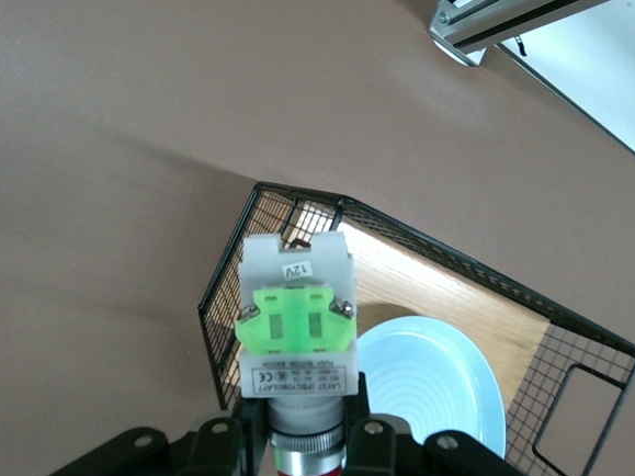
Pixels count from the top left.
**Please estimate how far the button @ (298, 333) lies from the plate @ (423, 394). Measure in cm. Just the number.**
28.0

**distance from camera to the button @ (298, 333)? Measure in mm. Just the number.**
128

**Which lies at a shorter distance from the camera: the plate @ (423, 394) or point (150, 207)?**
plate @ (423, 394)

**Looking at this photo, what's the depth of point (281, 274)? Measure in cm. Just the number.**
13.3

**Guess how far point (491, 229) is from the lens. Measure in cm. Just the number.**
57.1

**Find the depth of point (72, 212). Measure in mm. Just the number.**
416

